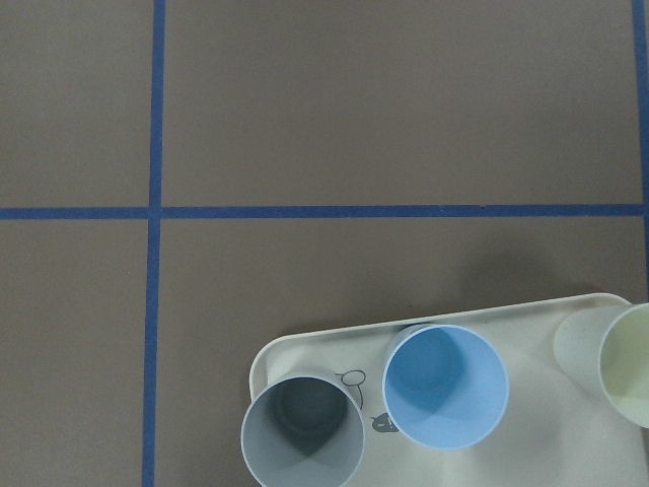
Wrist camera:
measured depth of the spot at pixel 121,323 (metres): 0.379
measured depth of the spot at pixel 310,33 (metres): 0.391
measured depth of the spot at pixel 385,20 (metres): 0.391
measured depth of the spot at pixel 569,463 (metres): 0.362
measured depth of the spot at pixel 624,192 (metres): 0.377
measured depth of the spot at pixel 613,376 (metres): 0.350
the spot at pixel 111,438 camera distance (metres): 0.374
